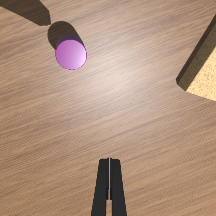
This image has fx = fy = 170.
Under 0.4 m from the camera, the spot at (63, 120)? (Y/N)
Y
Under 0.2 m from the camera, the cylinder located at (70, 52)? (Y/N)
Y
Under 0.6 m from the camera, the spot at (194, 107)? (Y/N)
Y
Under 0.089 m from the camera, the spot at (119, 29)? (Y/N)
N
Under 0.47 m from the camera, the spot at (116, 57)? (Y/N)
Y
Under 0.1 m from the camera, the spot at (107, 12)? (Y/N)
N
